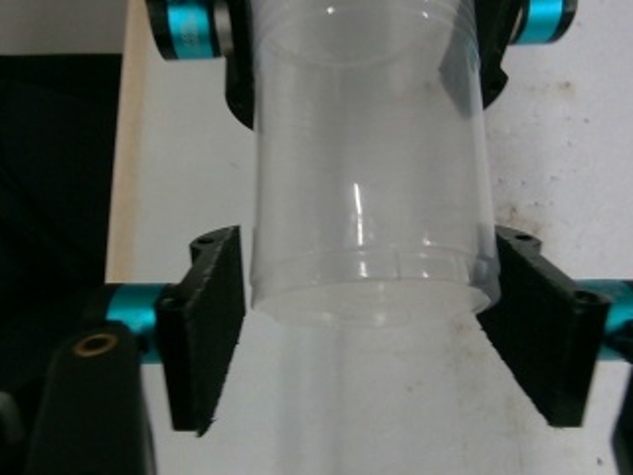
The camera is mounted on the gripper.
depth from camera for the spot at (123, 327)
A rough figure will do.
68 mm
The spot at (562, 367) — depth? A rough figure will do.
74 mm
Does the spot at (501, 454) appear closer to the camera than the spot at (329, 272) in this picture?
no
